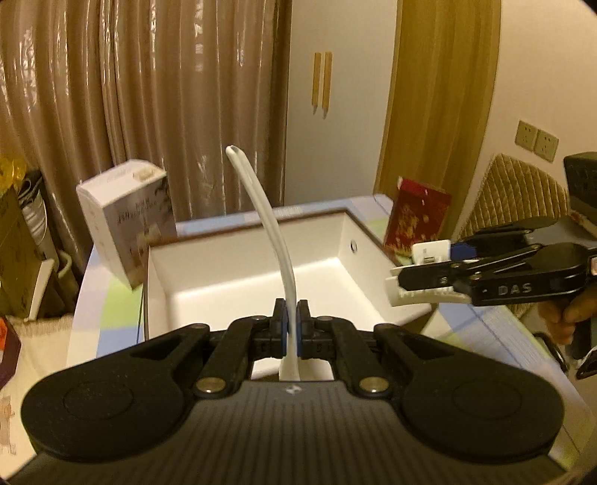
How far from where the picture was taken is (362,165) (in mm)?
832

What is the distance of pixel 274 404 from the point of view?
2.11 inches

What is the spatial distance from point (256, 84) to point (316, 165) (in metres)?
0.551

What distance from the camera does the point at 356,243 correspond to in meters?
0.474

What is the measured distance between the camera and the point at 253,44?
1.109m

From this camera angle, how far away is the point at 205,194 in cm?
153.4

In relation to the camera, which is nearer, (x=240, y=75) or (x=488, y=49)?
(x=488, y=49)

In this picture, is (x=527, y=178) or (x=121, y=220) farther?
(x=527, y=178)

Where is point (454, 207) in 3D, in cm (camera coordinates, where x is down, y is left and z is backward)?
(-12.2, -65.6, -99.1)

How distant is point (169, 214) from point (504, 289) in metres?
0.494

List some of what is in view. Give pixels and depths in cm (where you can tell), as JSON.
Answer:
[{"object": "open white box", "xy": [346, 238], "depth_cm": 50.3}, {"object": "clip", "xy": [428, 254]}, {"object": "white carton", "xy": [130, 220], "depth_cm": 39.3}, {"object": "red packet", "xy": [417, 220], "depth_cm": 50.5}]

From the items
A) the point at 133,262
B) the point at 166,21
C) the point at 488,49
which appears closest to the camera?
the point at 133,262

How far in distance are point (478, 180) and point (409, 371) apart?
3.631 feet

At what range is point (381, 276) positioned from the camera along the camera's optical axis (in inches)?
16.56

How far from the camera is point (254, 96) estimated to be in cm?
127.3

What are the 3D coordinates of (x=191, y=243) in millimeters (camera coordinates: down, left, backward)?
(9, 155, -405)

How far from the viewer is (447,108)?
70.0 cm

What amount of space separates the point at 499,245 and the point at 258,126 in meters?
1.380
